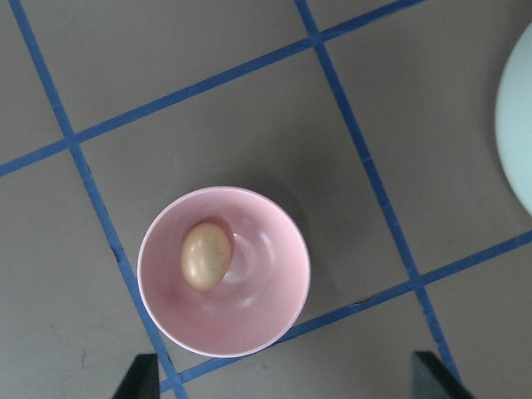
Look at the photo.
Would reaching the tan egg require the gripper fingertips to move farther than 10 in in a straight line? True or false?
False.
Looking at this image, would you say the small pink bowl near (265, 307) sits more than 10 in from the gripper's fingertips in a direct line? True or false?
False.
